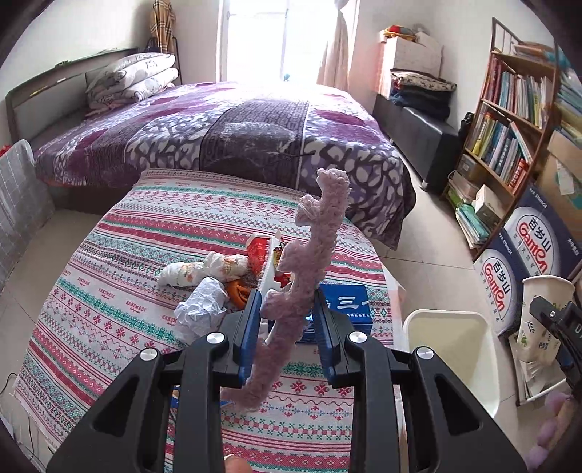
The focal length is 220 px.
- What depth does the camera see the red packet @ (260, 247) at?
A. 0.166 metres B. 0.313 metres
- B. 0.313 metres
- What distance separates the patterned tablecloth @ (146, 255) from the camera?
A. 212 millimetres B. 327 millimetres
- B. 327 millimetres
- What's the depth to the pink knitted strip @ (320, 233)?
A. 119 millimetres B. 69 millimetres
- A. 119 millimetres
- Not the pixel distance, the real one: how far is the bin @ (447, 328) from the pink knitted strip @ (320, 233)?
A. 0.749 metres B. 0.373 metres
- B. 0.373 metres
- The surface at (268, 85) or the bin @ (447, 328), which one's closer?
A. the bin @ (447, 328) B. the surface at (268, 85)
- A. the bin @ (447, 328)
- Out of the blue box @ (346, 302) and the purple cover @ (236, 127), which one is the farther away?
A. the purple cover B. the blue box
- A. the purple cover
